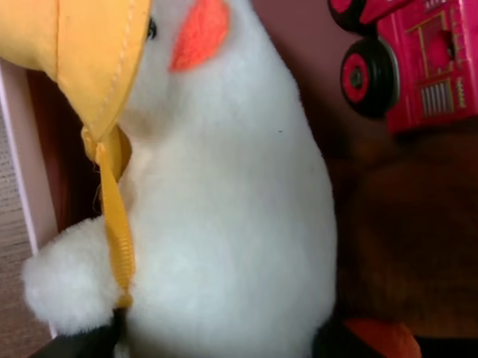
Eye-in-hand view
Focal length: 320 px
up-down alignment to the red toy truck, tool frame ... 58 millimeters up
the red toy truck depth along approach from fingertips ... 47 millimeters
